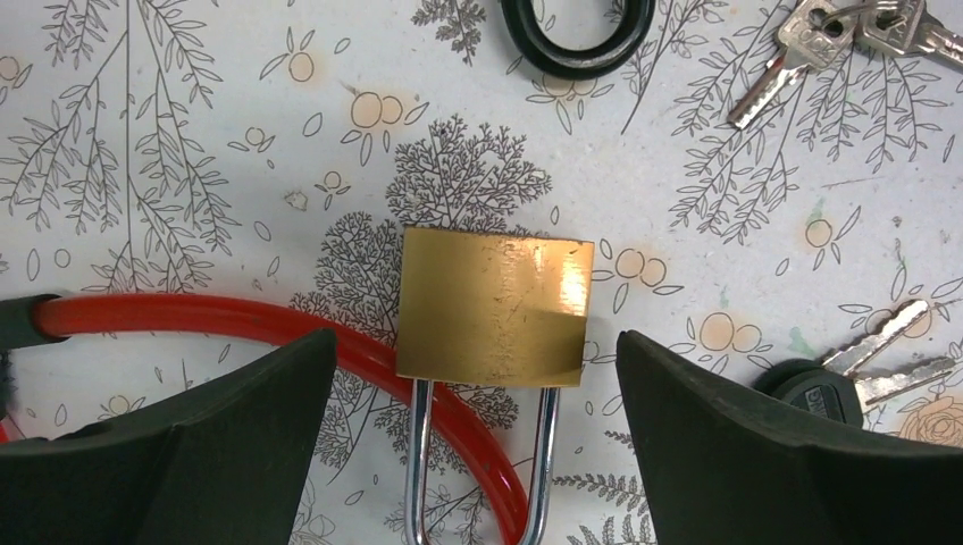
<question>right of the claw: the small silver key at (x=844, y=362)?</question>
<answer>Yes</answer>
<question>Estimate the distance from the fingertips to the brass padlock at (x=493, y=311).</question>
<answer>1.5 cm</answer>
